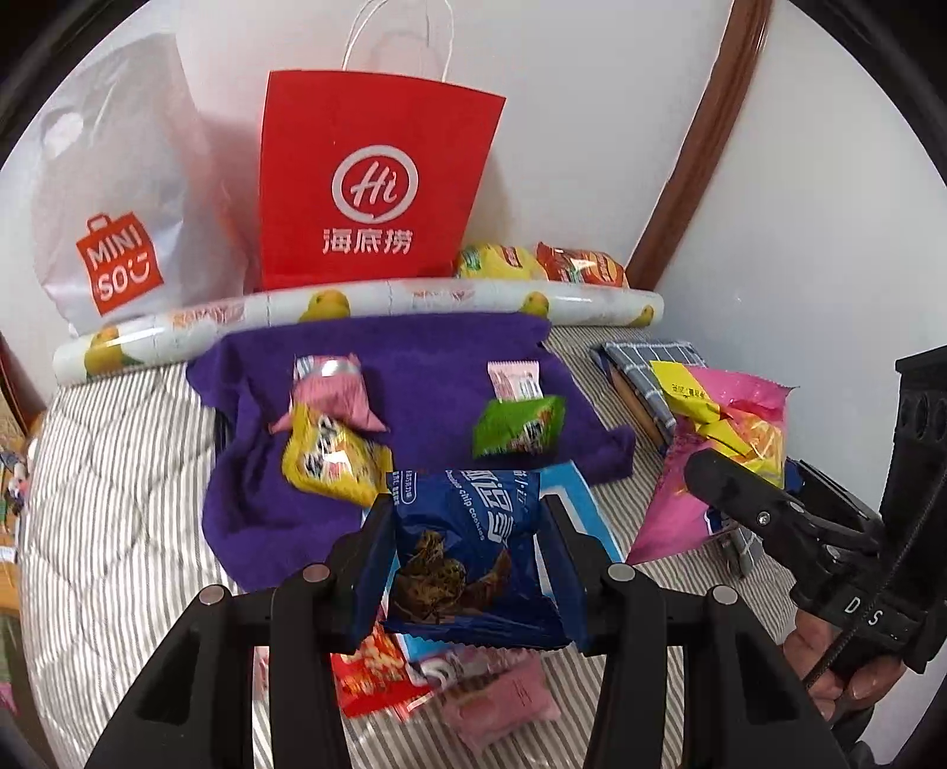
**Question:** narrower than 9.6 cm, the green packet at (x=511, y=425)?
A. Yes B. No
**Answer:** A

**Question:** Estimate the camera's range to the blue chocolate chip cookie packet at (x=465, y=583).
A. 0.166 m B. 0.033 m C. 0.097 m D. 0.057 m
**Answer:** C

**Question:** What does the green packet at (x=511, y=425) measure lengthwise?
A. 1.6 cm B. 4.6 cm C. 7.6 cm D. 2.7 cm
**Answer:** C

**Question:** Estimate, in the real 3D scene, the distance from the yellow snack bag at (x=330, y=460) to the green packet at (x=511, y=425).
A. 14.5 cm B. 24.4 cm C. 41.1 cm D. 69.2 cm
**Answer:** A

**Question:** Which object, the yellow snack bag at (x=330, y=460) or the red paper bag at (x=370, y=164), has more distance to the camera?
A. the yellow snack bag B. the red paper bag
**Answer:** B

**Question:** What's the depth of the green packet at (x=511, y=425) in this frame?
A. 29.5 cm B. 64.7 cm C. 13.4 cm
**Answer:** A

